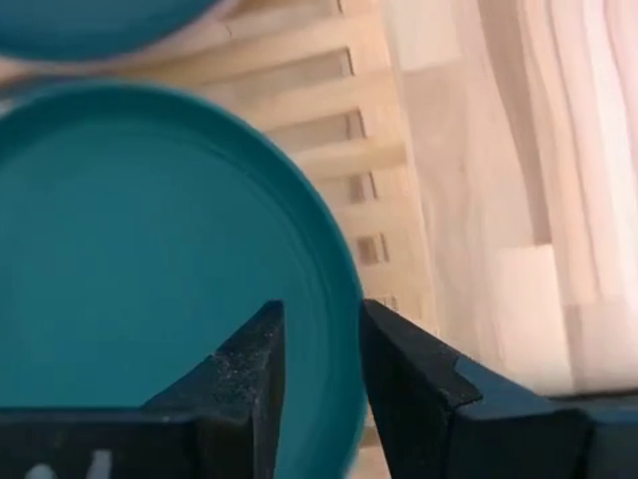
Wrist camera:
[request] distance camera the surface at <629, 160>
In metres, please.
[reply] 0.342 m
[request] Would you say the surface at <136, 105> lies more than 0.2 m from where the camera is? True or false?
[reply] false
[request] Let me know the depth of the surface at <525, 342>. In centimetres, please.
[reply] 34.9 cm
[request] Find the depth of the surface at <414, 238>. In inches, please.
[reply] 7.3 in
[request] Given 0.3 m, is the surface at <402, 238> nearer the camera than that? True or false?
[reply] true
